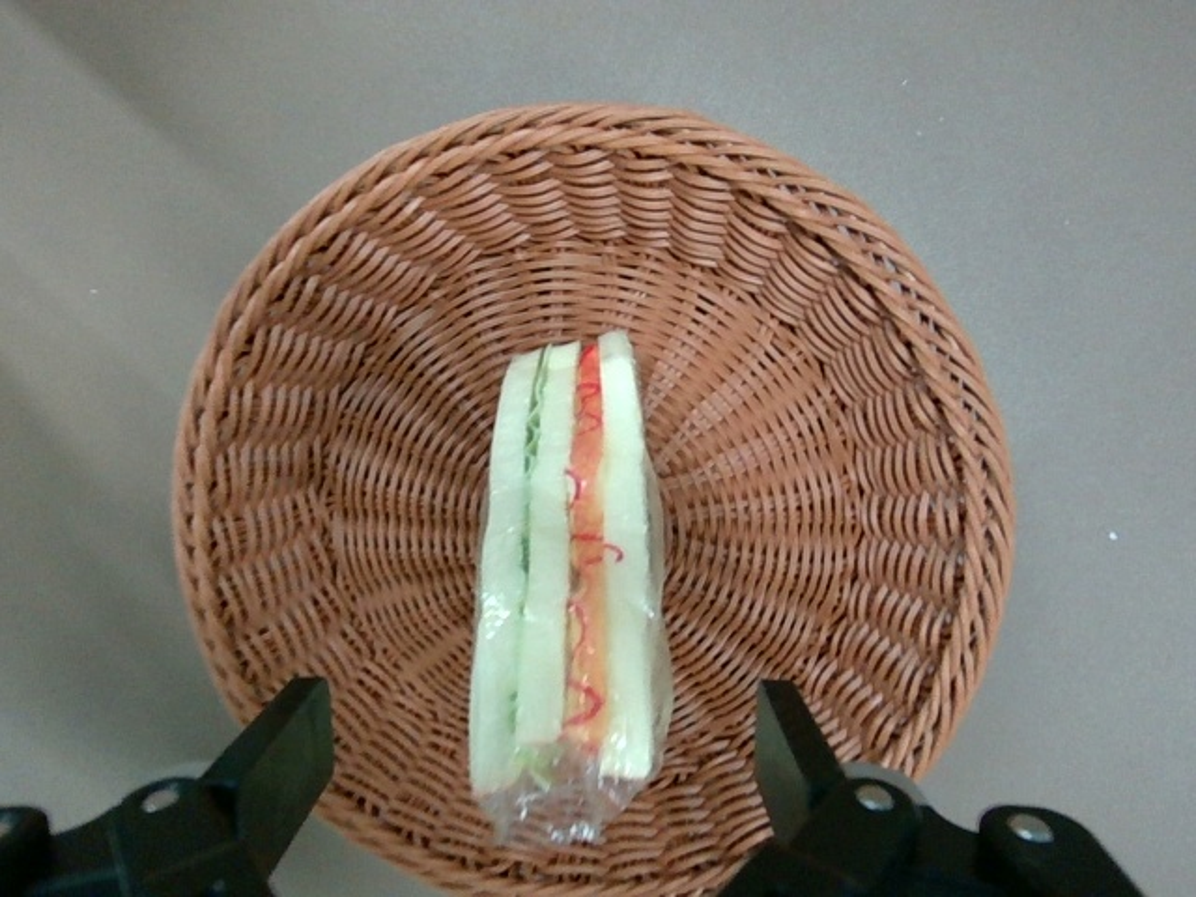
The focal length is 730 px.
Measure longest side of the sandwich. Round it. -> 16 cm, roughly.
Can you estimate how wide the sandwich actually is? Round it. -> That'd be about 5 cm.
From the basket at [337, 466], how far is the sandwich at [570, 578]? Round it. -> Looks like 14 cm.
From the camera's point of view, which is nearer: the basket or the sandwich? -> Looks like the sandwich.
